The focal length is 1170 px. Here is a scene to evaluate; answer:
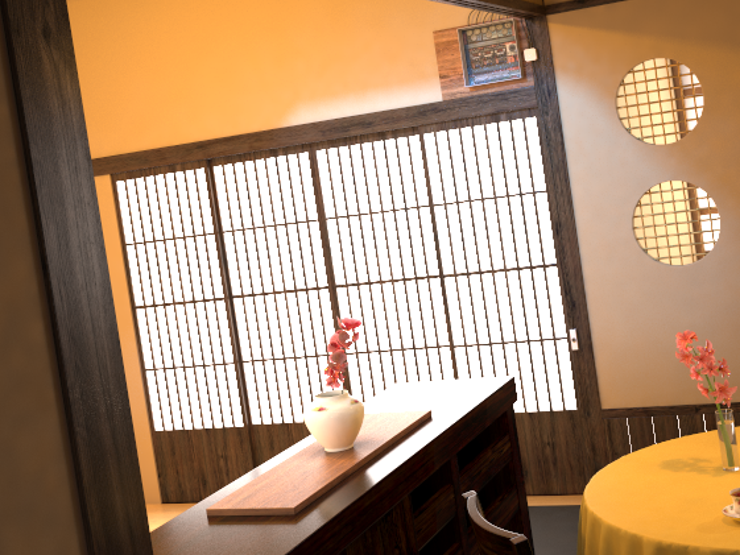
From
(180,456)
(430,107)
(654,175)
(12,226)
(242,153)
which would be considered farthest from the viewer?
(180,456)

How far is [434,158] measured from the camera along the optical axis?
26.7ft

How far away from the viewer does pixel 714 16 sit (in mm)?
5435

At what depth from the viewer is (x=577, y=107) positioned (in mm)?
5762

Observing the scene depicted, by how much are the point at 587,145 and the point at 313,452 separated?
2773mm

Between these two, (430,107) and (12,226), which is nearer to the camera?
(12,226)

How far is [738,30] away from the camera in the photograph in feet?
17.7

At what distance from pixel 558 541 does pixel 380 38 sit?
269 cm

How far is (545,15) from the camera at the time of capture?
575 cm

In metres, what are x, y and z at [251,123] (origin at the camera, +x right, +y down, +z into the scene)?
(-0.66, -0.86, 6.51)

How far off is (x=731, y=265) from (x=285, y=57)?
260 cm

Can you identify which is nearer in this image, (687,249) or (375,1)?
(375,1)

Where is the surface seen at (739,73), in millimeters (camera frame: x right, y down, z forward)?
(1738, -962, 5429)

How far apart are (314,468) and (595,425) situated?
2.88m

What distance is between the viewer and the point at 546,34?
5.76 meters

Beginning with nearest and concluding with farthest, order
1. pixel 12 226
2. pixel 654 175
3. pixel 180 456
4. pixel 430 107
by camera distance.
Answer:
pixel 12 226
pixel 654 175
pixel 430 107
pixel 180 456

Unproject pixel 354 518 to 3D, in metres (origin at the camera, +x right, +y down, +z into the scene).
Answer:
(-0.04, 0.63, 3.08)

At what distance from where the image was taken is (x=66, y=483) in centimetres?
226

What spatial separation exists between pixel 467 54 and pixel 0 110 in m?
4.03

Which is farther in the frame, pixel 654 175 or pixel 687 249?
pixel 687 249

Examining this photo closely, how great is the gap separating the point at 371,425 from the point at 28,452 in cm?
181

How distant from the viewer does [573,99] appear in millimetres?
5763

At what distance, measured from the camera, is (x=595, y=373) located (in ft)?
19.4
